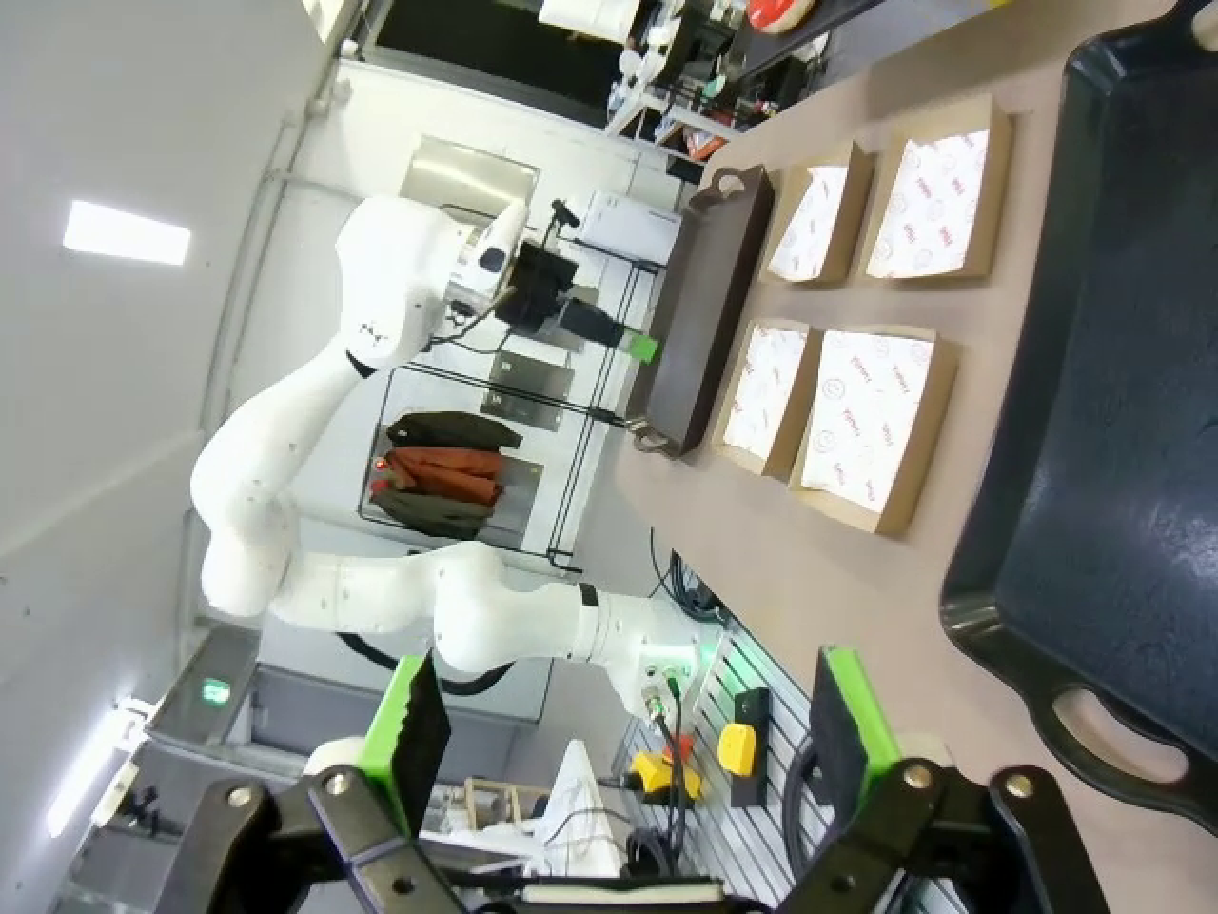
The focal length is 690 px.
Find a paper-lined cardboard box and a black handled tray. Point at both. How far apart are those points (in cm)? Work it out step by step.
Paper-lined cardboard box: pixel (758, 429), depth ≈ 65.9 cm
Black handled tray: pixel (1080, 585), depth ≈ 29.5 cm
Gap in the image plane ≈ 14.1 cm
Depth gap = 65.9 - 29.5 = 36.4 cm
Total distance = √(gap in the image plane² + depth gap²) = √(14.1² + 36.4²) = 39.0 cm
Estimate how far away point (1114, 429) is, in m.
0.291
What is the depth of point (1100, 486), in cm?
29.5
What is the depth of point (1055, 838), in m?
0.070
